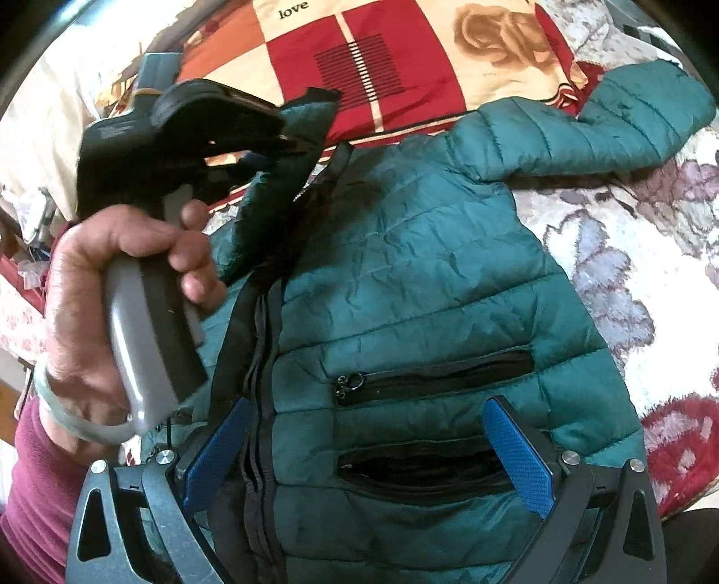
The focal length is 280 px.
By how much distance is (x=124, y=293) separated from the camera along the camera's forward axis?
8.0 centimetres

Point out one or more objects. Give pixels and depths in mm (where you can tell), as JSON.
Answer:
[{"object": "floral bedsheet", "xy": [629, 252]}, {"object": "dark green puffer jacket", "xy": [427, 270], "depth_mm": 174}]

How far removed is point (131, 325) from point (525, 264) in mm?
199

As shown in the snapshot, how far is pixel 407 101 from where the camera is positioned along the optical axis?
1.046ft

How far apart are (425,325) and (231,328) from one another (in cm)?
16.9

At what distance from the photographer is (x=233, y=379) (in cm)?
20.5

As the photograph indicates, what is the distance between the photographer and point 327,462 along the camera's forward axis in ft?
0.463

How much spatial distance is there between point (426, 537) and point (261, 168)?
26.4 centimetres

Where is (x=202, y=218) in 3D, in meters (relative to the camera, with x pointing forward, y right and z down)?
(0.117, -0.081, -0.051)

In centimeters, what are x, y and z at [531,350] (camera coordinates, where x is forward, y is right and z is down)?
(12.1, 8.6, 1.6)

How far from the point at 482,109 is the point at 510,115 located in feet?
0.135

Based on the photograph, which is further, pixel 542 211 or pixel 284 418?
pixel 542 211

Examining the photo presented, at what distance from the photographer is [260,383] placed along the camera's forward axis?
18.9 centimetres

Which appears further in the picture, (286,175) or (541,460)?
(286,175)

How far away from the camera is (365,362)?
0.527 feet

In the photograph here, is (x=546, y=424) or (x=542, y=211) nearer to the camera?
(x=546, y=424)

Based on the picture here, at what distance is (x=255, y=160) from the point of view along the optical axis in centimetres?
17.8

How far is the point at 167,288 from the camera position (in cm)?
9.7
